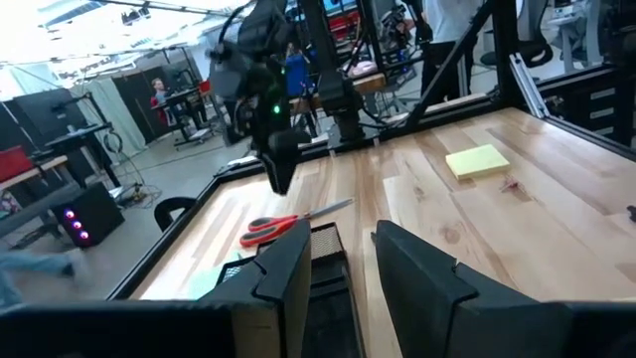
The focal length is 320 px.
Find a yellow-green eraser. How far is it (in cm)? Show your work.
Position in the image: (478, 162)
Edge pixels: (451, 168), (502, 156)
Size in pixels = √((502 − 451)² + (168 − 156)²) = 52 px
Physical size ≈ 8.1 cm
Distance from the camera = focal length × physical size ÷ size in pixels = 320 × 8.1 ÷ 52 = 49.8 cm
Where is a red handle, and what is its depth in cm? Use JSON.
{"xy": [261, 223], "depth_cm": 56.2}
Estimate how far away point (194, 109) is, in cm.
535.0
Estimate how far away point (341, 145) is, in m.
0.770
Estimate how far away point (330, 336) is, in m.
0.293
